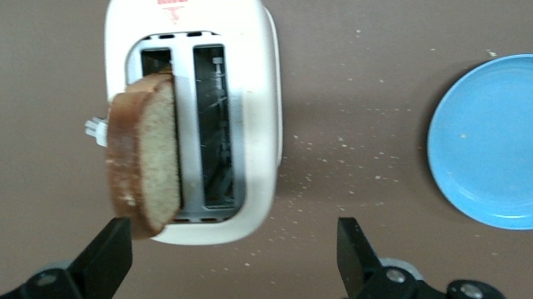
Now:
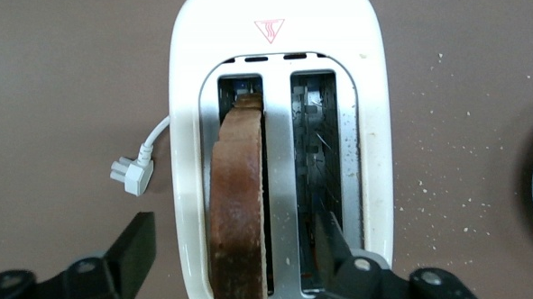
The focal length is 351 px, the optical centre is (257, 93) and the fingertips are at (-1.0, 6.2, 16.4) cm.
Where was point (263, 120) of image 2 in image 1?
[173, 82]
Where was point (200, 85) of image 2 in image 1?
[126, 56]
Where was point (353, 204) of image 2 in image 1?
[239, 144]
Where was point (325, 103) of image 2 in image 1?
[225, 70]
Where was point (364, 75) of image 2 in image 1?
[244, 47]
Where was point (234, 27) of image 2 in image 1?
[148, 13]
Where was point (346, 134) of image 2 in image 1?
[233, 92]
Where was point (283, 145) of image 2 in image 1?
[188, 100]
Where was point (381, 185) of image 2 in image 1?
[257, 129]
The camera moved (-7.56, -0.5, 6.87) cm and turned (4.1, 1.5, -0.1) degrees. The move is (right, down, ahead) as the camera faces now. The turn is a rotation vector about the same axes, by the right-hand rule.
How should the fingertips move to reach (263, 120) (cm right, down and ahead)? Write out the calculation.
Match in image 1: (173, 82)
Lens distortion: small
With the camera's turn undone = (173, 82) rotated by (-4.1, -1.5, 0.1) degrees = (163, 107)
Disparity in x = 163 - 263 = -100 px
Pixels from centre = 163 - 257 = -94 px
Depth = (focal length * move right - pixels from centre * move ahead) / disparity = (351 * (-7.56) - (-94) * 6.87) / (-100) = (-2653.56 - (-645.78)) / (-100) = -2007.78 / (-100) = 20.1 cm
Right of the camera = (x - centre x) * depth / focal length = (263 - 257) * 20.1 / 351 = 0.3 cm
Down from the camera = (y - centre y) * depth / focal length = (120 - 93) * 20.1 / 351 = 1.5 cm
Offset = (right, down, depth) - fingertips = (0.3, 1.5, 20.1) - (-1.0, 6.2, 16.4) = (1.3, -4.7, 3.7) cm
Between the fingers? no
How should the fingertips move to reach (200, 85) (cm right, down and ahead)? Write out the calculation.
Match in image 1: (126, 56)
Lens distortion: small
With the camera's turn undone = (126, 56) rotated by (-4.1, -1.5, 0.1) degrees = (116, 81)
Disparity in x = 116 - 200 = -84 px
Pixels from centre = 116 - 257 = -141 px
Depth = (focal length * move right - pixels from centre * move ahead) / disparity = (351 * (-7.56) - (-141) * 6.87) / (-84) = (-2653.56 - (-968.67)) / (-84) = -1684.89 / (-84) = 20.1 cm
Right of the camera = (x - centre x) * depth / focal length = (200 - 257) * 20.1 / 351 = -3.3 cm
Down from the camera = (y - centre y) * depth / focal length = (85 - 93) * 20.1 / 351 = -0.5 cm
Offset = (right, down, depth) - fingertips = (-3.3, -0.5, 20.1) - (-1.0, 6.2, 16.4) = (-2.3, -6.7, 3.7) cm
Between the fingers? no
